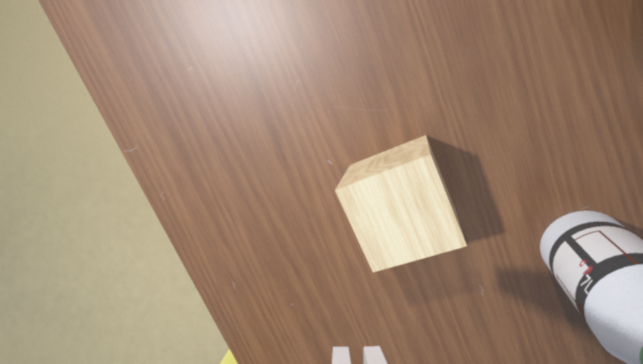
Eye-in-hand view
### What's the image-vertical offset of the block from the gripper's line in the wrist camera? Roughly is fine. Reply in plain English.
Aligning the fingers with the block, as seen in the wrist camera, takes a vertical move of 33 mm up.

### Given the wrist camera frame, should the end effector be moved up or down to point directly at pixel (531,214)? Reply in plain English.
As shown by the wrist cam, the gripper reaches pixel (531,214) in aim by moving up.

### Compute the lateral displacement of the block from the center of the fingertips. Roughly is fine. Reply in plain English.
The left/right gap between the gripper fingers and the block measures 28 mm to the right.

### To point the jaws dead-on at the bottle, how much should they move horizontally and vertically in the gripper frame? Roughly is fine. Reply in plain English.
You point straight at the bottle after moving 113 mm to the right and 8 mm up.

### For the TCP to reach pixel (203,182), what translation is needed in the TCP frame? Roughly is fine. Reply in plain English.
The TCP reaches pixel (203,182) after a tool-frame translation of 97 mm to the left, 27 mm up and 151 mm forward.

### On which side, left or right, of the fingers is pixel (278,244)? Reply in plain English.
To grasp pixel (278,244), the jaws have to slide left.

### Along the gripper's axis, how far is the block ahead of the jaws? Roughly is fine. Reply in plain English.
The forward distance from the fingertips along the tool axis to the block is 69 mm.

